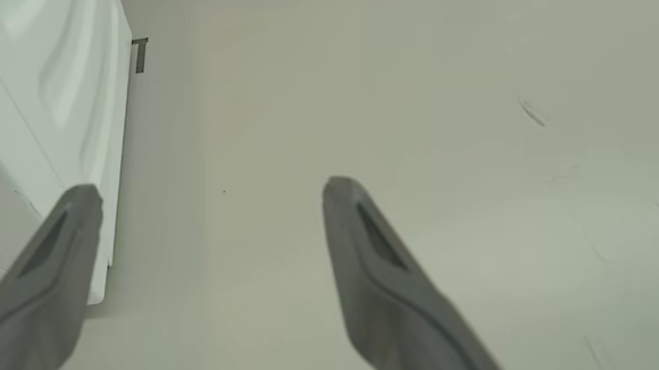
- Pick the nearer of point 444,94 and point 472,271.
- Point 472,271.
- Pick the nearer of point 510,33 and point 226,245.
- Point 226,245.
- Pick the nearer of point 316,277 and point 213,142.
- Point 316,277.
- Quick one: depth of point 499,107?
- 65.5 cm.
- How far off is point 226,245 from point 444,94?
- 30.4 cm.
